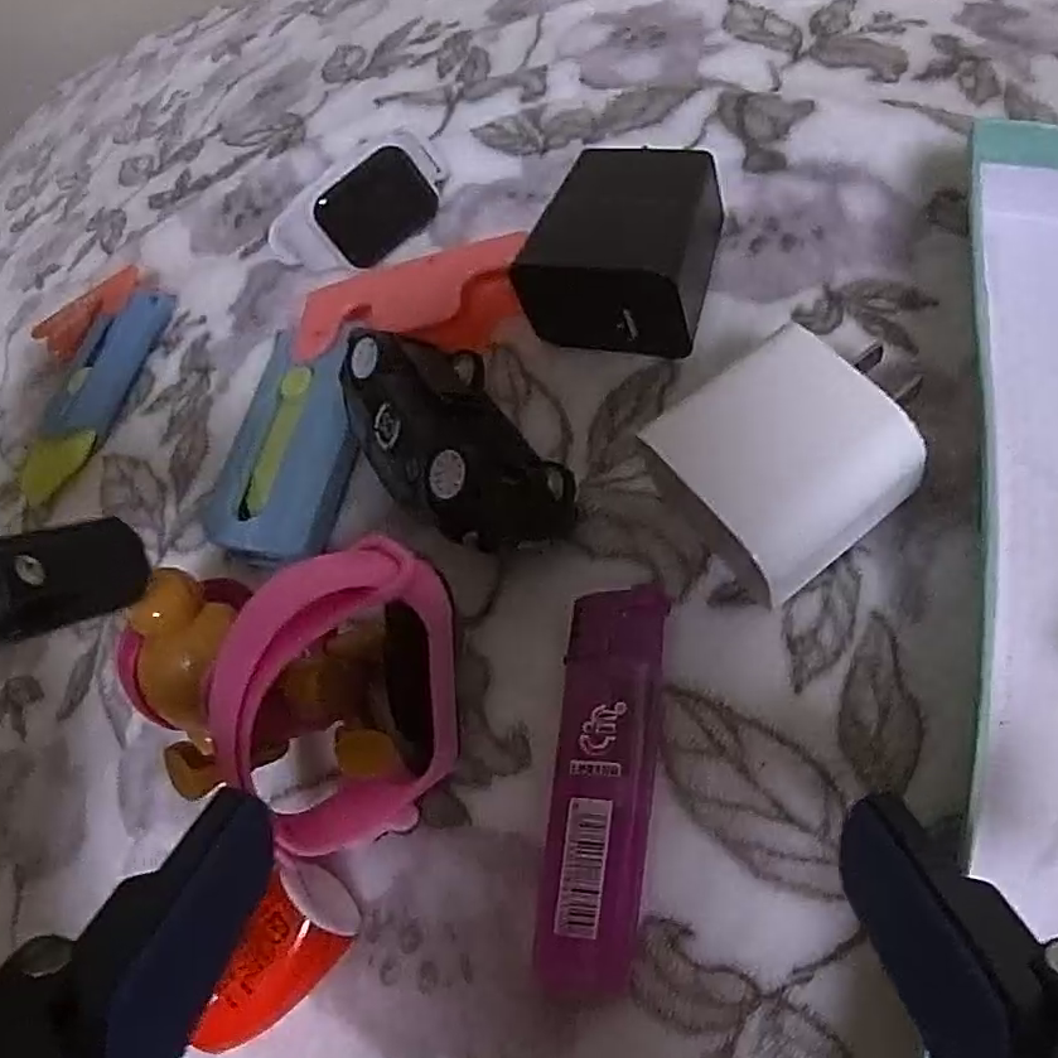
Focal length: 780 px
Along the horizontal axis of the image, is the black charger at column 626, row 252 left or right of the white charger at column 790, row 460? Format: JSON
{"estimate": "left"}
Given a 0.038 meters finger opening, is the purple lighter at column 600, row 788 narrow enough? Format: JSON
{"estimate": true}
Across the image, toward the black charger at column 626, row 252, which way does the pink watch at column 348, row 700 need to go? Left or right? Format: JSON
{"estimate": "right"}
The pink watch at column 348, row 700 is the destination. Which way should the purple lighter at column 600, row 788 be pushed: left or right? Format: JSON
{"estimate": "left"}
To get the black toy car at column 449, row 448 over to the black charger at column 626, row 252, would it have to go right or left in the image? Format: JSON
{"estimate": "right"}
